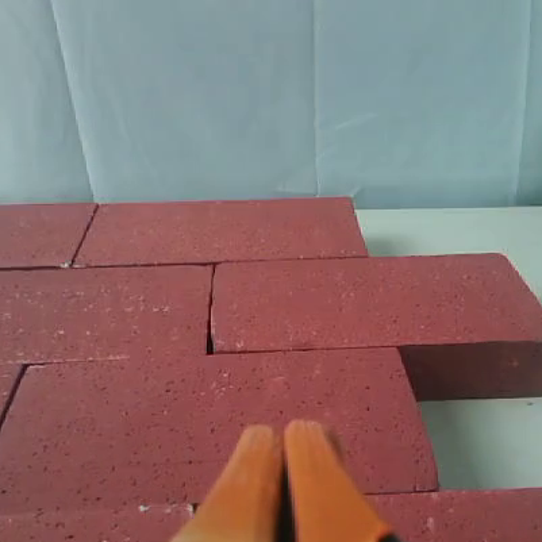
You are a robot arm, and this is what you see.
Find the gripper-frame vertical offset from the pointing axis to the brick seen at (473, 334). 10.7 cm down.
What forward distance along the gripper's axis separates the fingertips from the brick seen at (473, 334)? 30.4 cm.
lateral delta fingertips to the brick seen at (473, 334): 12.6 cm to the right.
